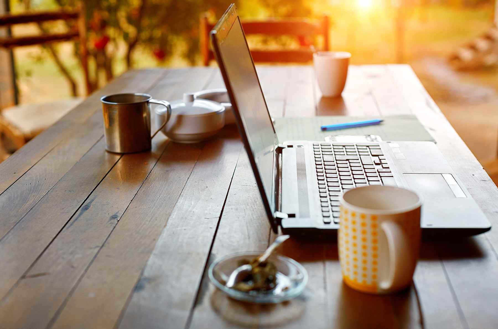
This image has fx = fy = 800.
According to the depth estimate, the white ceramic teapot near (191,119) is 120.3 centimeters from the camera.
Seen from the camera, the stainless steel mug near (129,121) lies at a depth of 115.0 centimeters.
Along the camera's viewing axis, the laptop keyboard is 101.5 centimeters out.
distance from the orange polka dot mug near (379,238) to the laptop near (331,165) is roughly 28.7 centimeters
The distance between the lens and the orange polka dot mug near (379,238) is 76.1 centimeters.
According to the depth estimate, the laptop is 104.0 centimeters from the camera.
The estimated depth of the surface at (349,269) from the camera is 78.8 centimeters.
